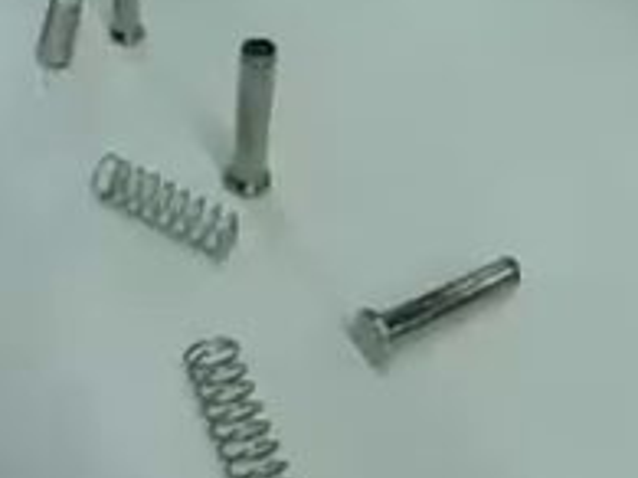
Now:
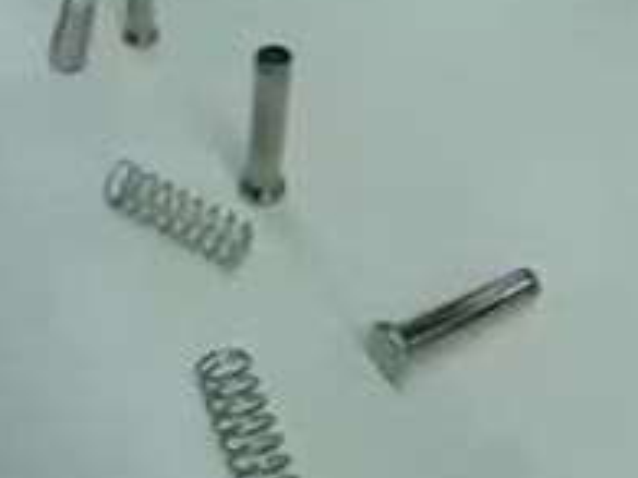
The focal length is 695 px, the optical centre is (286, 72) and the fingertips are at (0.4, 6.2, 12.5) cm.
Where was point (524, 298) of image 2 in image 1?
[506, 286]
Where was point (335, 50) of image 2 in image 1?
[319, 46]
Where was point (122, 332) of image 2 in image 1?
[113, 322]
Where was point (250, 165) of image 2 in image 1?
[236, 158]
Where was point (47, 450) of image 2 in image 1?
[44, 440]
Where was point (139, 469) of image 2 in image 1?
[132, 457]
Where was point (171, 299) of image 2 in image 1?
[159, 290]
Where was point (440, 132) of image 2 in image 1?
[421, 126]
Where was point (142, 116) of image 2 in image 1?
[129, 111]
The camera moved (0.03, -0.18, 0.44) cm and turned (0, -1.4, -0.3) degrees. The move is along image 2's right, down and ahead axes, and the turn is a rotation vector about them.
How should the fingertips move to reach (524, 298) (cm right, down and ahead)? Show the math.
In image 1: (506, 286)
Lens distortion: too large to triangulate
Depth ~ 20.8 cm
Right of the camera ~ 7.7 cm
Down from the camera ~ 7.3 cm
Offset = (right, down, depth) - fingertips = (7.7, 7.3, 20.8) - (0.4, 6.2, 12.5) = (7.3, 1.1, 8.3) cm
Between the fingers? no
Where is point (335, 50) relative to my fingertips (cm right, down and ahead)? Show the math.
In image 1: (319, 46)
Lens distortion: small
Corrected for the turn = (319, 46) rotated by (0, 1.4, 0.3) degrees = (336, 46)
Shift in y = 46 - 50 = -4 px, too small to triangulate
Depth ~ 32.2 cm
Right of the camera = (x - centre x) * depth / focal length = (335 - 286) * 32.2 / 695 = 2.3 cm
Down from the camera = (y - centre y) * depth / focal length = (50 - 72) * 32.2 / 695 = -1.0 cm
Offset = (right, down, depth) - fingertips = (2.3, -1.0, 32.2) - (0.4, 6.2, 12.5) = (1.9, -7.2, 19.7) cm
Between the fingers? no
